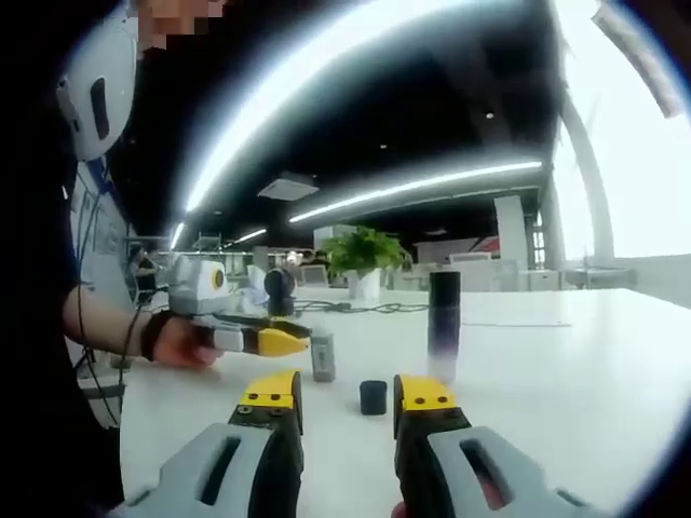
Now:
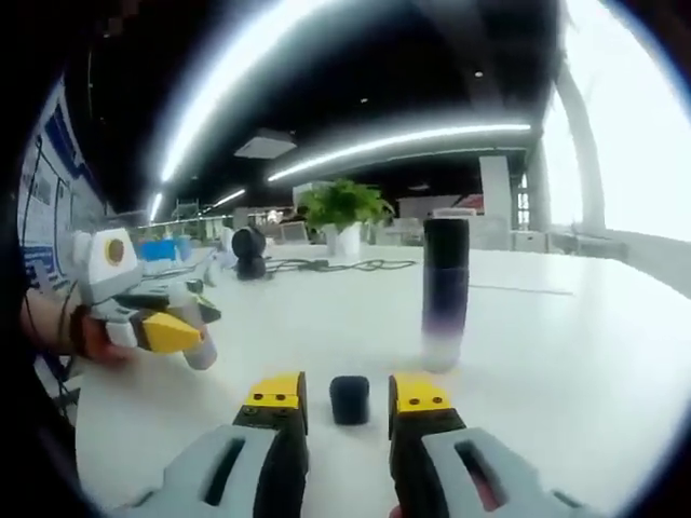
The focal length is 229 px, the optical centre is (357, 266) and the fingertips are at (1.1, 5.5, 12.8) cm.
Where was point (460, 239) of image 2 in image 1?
[454, 284]
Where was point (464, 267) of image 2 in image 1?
[458, 304]
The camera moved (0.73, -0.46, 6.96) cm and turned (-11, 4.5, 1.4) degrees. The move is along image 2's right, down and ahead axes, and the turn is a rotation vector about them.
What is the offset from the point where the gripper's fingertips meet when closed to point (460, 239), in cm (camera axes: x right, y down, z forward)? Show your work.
Match in image 1: (454, 284)
Lens distortion: small
With the camera's turn undone = (454, 284) rotated by (11, -4.5, -1.4) degrees = (434, 238)
Shift in x = 434 - 460 = -26 px
Pixels from centre = 434 - 357 = 77 px
Depth = (focal length * move right - pixels from centre * move ahead) / shift = (229 * 0.73 - 77 * 6.96) / (-26) = (167.17 - 535.92) / (-26) = -368.75 / (-26) = 14.2 cm
Right of the camera: about 6.9 cm
Down from the camera: about -1.8 cm
Offset = (right, down, depth) - fingertips = (6.9, -1.8, 14.2) - (1.1, 5.5, 12.8) = (5.8, -7.3, 1.4) cm
Between the fingers? no
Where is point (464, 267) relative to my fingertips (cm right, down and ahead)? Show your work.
Match in image 1: (458, 304)
Lens distortion: too large to triangulate
Depth: about 15.4 cm
Right of the camera: about 7.8 cm
Down from the camera: about 0.1 cm
Offset = (right, down, depth) - fingertips = (7.8, 0.1, 15.4) - (1.1, 5.5, 12.8) = (6.7, -5.4, 2.6) cm
Between the fingers? no
